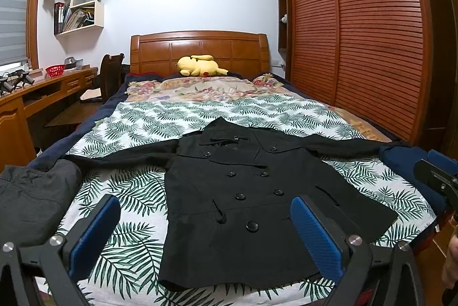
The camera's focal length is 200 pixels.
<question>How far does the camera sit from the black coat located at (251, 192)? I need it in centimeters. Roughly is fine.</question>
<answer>Approx. 45 centimeters.</answer>
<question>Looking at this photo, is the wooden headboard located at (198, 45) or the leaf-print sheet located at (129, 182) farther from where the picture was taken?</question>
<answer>The wooden headboard.</answer>
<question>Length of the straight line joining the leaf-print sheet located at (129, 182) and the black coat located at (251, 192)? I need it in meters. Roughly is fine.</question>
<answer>Approx. 0.31 meters.</answer>
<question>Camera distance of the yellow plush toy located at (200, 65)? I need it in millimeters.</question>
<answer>Approx. 1805 millimeters.</answer>
